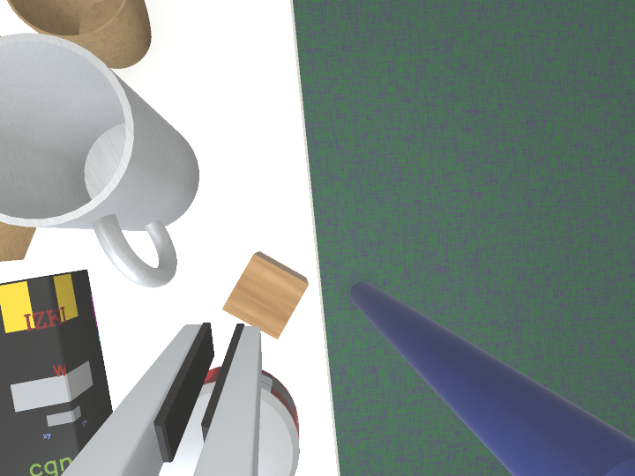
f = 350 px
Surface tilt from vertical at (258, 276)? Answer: 90 degrees
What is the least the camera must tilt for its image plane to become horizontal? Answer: 4 degrees
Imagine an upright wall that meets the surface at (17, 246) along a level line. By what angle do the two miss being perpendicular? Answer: 90 degrees
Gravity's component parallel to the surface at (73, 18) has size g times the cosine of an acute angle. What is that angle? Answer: 16 degrees
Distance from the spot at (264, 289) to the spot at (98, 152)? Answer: 5.6 inches
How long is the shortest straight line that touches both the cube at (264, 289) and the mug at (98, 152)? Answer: 1.2 inches
